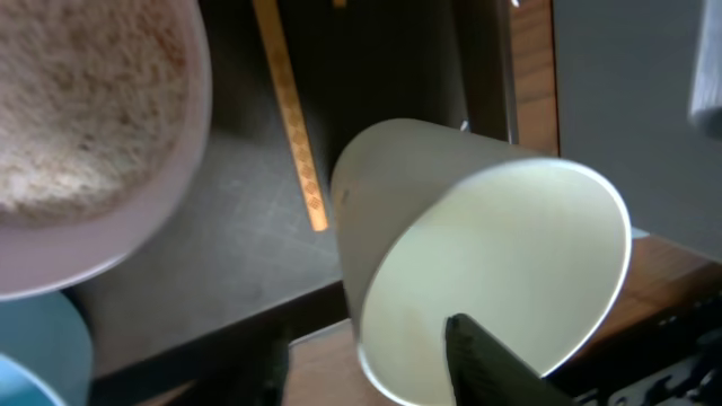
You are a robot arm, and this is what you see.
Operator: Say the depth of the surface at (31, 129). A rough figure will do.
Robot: 10 cm
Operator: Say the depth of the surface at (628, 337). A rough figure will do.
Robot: 27 cm
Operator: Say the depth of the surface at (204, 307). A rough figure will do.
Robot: 16 cm
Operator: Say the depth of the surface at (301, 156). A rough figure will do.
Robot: 14 cm
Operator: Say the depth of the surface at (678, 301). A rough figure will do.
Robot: 27 cm
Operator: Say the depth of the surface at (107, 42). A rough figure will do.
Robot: 10 cm
